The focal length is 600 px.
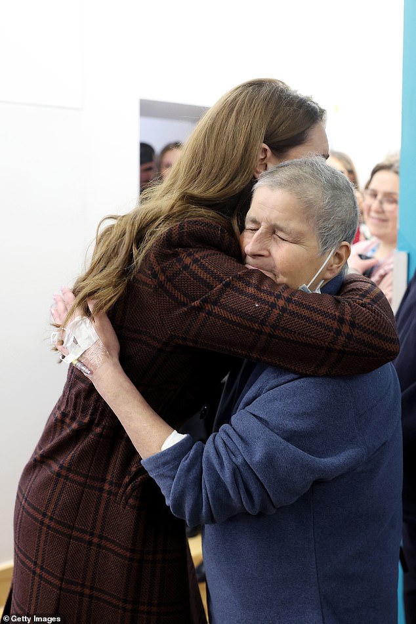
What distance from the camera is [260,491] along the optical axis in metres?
1.07

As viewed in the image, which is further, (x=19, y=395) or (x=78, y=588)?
(x=19, y=395)

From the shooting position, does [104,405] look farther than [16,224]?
No

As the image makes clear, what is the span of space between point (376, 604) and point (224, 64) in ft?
9.82

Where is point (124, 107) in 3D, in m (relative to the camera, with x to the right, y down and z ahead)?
(-0.43, -1.07, 3.12)

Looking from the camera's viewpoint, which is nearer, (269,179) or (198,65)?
(269,179)

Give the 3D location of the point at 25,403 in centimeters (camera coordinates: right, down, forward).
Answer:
(-90, 45, 295)

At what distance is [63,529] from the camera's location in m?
1.35

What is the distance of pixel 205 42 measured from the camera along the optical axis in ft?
11.0

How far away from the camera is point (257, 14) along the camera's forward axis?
3.59 m

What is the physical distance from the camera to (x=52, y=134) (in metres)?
2.89

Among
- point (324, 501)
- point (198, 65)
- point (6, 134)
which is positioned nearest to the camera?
point (324, 501)

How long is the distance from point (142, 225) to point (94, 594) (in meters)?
0.83

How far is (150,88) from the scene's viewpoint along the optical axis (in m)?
3.20

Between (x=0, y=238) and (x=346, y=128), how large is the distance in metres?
4.04

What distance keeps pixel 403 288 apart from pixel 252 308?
152cm

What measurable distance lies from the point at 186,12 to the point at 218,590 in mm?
2997

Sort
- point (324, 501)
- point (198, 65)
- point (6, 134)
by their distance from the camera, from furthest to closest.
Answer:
point (198, 65)
point (6, 134)
point (324, 501)

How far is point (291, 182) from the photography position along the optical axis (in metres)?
1.18

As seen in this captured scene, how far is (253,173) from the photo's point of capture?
134cm

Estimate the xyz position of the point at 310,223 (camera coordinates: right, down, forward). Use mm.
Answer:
(201, -175, 1177)

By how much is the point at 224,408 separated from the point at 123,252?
0.41m

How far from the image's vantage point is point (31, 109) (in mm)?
2826
